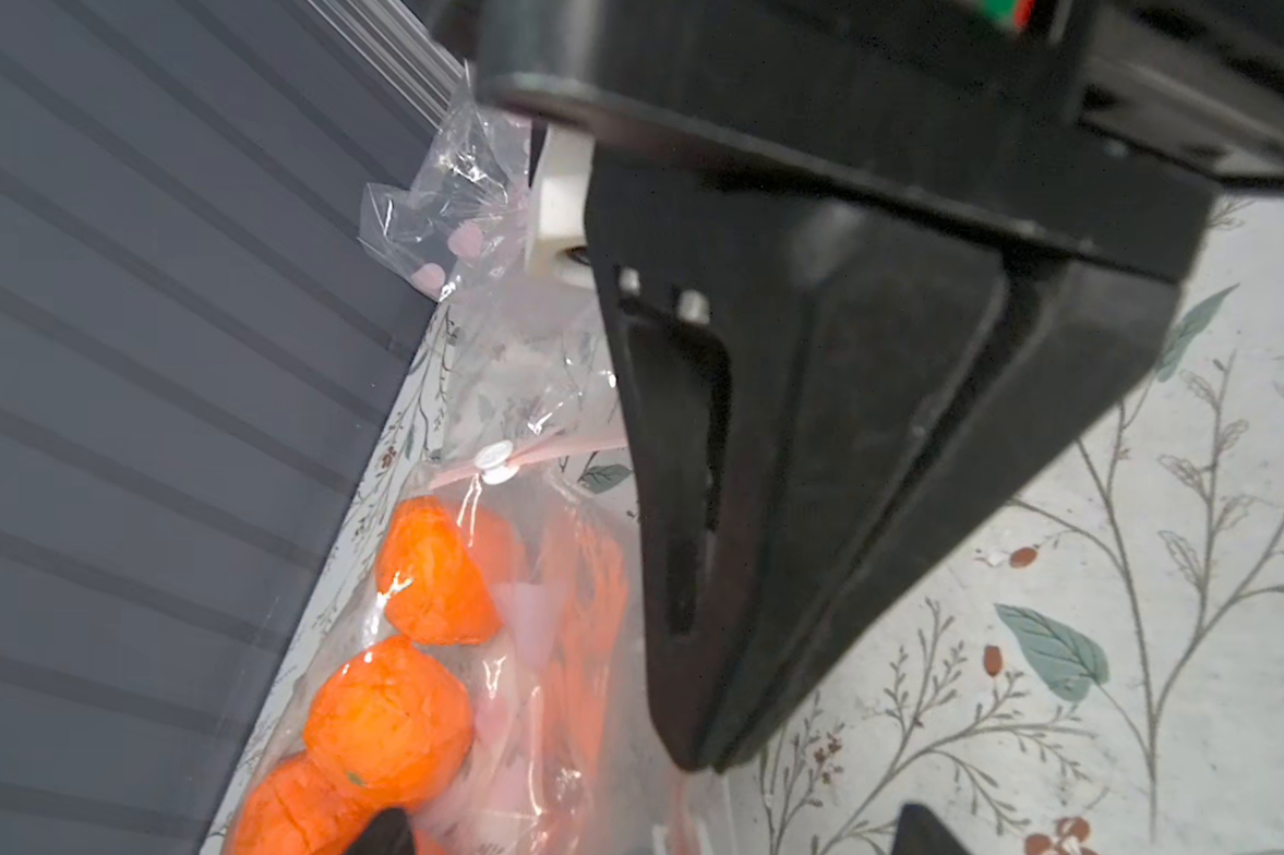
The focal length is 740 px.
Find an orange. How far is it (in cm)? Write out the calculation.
Location: (388, 723)
Edges: (337, 673), (448, 784)
Size in pixels = sqrt((448 - 337)**2 + (784 - 673)**2) = 157 px
Actual size ~ 6.3 cm
Distance from the camera = focal length * actual size / size in pixels = 740 * 6.3 / 157 = 29.7 cm
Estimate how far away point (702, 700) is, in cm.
9.5
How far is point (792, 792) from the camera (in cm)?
23.4
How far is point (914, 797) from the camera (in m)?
0.211
